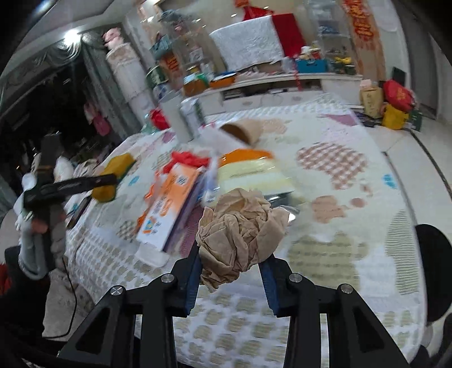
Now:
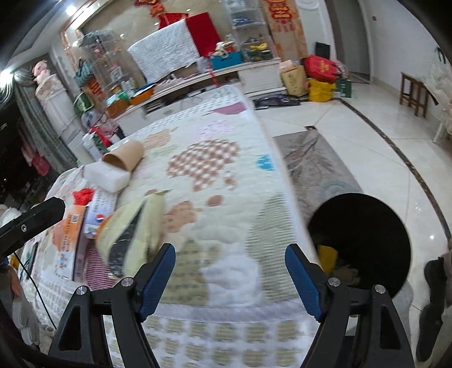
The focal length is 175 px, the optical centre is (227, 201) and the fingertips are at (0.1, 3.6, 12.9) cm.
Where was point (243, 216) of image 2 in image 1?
[382, 222]
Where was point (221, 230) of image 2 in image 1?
[368, 230]
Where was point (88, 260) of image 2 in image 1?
[186, 232]
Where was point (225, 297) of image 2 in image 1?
[372, 288]
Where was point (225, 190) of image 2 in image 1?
[364, 195]
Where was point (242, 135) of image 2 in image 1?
[365, 149]
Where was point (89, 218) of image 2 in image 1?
[209, 184]
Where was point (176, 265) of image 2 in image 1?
[329, 255]
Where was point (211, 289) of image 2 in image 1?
[362, 281]
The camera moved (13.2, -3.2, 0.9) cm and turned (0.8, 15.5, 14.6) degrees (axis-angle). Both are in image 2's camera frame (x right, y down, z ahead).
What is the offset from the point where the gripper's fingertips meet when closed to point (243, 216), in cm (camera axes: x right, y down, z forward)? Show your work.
In image 1: (382, 222)
Lens distortion: too large to triangulate
Depth ≈ 19.4 cm
Right of the camera = (x - centre x) · depth / focal length = (243 - 227) · 19.4 / 175 = 1.8 cm
Down from the camera = (y - centre y) · depth / focal length = (216 - 201) · 19.4 / 175 = 1.7 cm
From the fingertips = (right, down, depth) - fingertips = (1.8, 1.7, 19.4) - (0.1, 3.6, 12.9) = (1.7, -1.9, 6.5) cm
Would closing now pinch that exact spot? no
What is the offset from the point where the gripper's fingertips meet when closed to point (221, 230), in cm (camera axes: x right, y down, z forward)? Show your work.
In image 1: (368, 230)
Lens distortion: too large to triangulate
Depth ≈ 19.1 cm
Right of the camera = (x - centre x) · depth / focal length = (221 - 227) · 19.1 / 175 = -0.7 cm
Down from the camera = (y - centre y) · depth / focal length = (230 - 201) · 19.1 / 175 = 3.2 cm
From the fingertips = (right, down, depth) - fingertips = (-0.7, 3.2, 19.1) - (0.1, 3.6, 12.9) = (-0.8, -0.4, 6.2) cm
Would closing now pinch that exact spot? no
